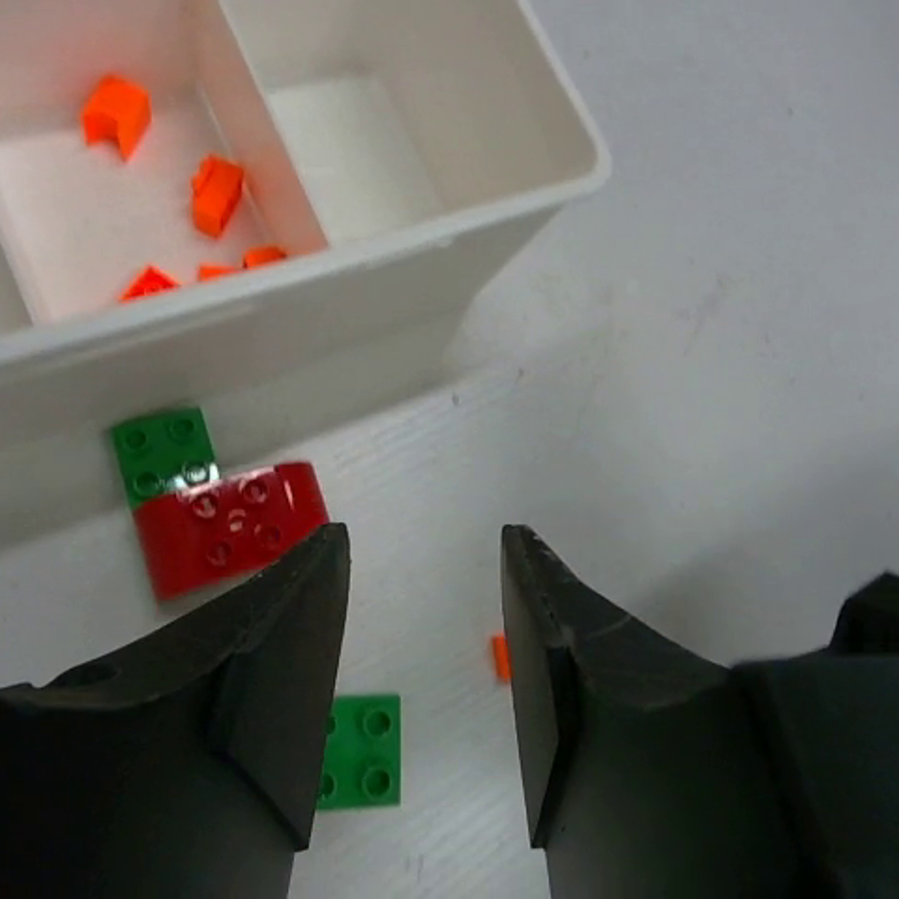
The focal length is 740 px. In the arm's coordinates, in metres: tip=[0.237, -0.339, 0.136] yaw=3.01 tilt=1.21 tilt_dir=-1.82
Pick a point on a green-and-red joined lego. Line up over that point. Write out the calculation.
Green-and-red joined lego: at (225, 527)
Spot straight below the gripper: (347, 606)
Gap right in the image: about -0.044 m
Gap up in the image: about 0.020 m
Image right, in the arm's axes = (cos(yaw), sin(yaw)) = (cos(3.01), sin(3.01)) = (-0.991, 0.131)
Image up, in the arm's axes = (-sin(yaw), cos(yaw)) = (-0.131, -0.991)
Move = gap right * image right + gap up * image up = -0.044 * (-0.991, 0.131) + 0.020 * (-0.131, -0.991) = (0.041, -0.026) m
Goal = tip + move = (0.237, -0.339) + (0.041, -0.026) = (0.278, -0.365) m
Length of the move = sqrt(0.041^2 + (-0.026)^2) = 0.049 m
Lined up already (within 0.02 m)? 0.049 >= 0.02, so no
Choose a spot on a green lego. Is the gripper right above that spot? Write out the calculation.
Green lego: at (362, 751)
Spot straight below the gripper: (347, 606)
Gap right in the image: about 0.000 m
Gap up in the image: about -0.046 m
Image right, in the arm's axes = (cos(yaw), sin(yaw)) = (cos(3.01), sin(3.01)) = (-0.991, 0.131)
Image up, in the arm's axes = (-sin(yaw), cos(yaw)) = (-0.131, -0.991)
Move = gap right * image right + gap up * image up = 0.000 * (-0.991, 0.131) + (-0.046) * (-0.131, -0.991) = (0.006, 0.046) m
Goal = tip + move = (0.237, -0.339) + (0.006, 0.046) = (0.243, -0.293) m
Length of the move = sqrt(0.006^2 + 0.046^2) = 0.046 m
Lined up (within 0.02 m)? 0.046 >= 0.02, so no
